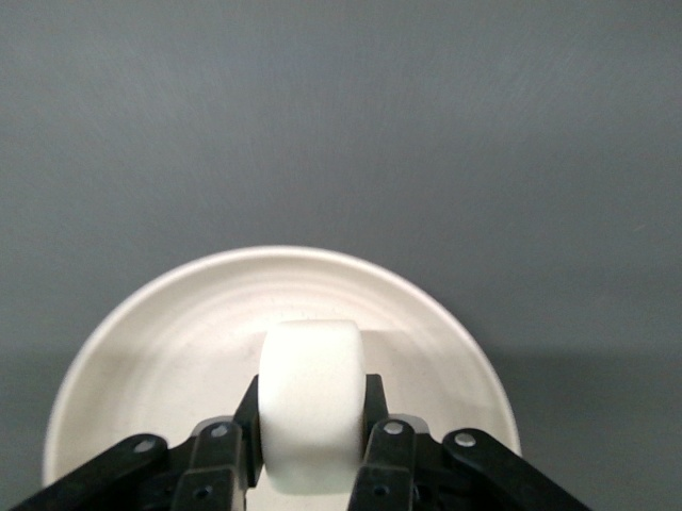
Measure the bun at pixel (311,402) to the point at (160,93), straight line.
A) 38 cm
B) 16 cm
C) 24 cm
B)
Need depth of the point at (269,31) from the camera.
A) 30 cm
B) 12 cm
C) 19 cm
C)
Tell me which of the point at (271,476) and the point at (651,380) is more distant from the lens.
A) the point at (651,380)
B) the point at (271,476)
A)
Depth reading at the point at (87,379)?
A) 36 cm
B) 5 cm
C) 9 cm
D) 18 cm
D)
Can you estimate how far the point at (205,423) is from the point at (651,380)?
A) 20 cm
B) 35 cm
A)
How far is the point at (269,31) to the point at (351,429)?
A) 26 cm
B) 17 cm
B)
